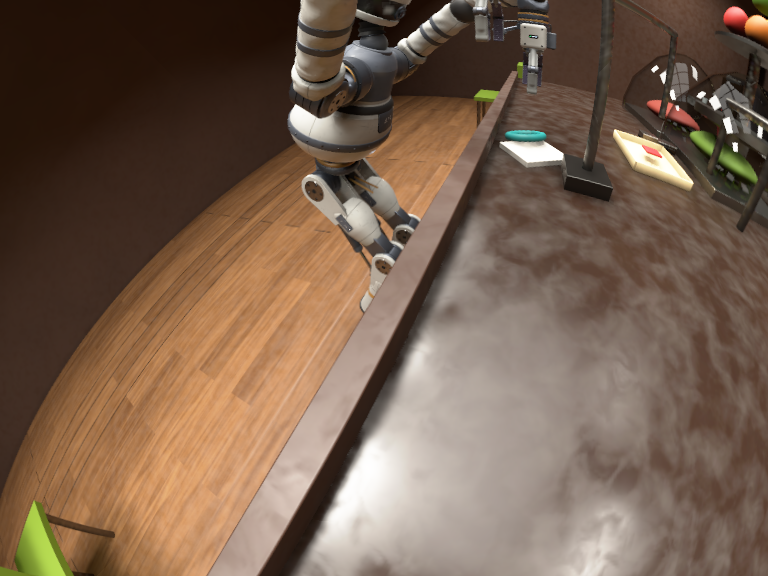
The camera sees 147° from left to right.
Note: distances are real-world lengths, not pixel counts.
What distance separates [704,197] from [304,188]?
1159 mm

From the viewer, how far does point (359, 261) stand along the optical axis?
1.608 m

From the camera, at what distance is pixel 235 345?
1320mm

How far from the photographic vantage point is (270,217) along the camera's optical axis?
2.069m

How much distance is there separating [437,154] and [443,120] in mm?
1113

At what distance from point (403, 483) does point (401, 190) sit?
206.0 cm

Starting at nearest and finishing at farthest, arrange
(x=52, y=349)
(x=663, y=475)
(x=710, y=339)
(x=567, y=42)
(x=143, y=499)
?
1. (x=663, y=475)
2. (x=710, y=339)
3. (x=143, y=499)
4. (x=52, y=349)
5. (x=567, y=42)

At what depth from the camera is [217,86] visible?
202.1 cm

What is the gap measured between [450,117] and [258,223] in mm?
2678

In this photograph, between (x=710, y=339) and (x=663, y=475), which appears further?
(x=710, y=339)

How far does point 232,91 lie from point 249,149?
25.73 inches

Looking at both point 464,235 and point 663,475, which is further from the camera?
point 464,235

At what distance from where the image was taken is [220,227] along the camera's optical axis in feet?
6.912

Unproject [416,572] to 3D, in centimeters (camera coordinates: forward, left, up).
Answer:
(14.7, -2.4, -20.6)

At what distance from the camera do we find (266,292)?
1539mm

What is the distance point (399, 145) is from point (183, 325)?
7.905 ft

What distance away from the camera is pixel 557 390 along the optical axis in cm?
22.9

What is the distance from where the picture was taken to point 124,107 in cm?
134.4

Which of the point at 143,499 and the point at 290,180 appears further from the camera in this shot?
the point at 290,180

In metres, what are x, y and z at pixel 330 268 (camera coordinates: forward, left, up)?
(1.600, 0.289, 0.105)

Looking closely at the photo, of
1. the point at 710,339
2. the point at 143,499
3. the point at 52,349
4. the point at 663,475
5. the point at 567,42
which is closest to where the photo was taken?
the point at 663,475

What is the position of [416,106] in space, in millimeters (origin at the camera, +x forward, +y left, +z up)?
(3753, -466, 2605)

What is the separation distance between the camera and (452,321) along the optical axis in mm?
297
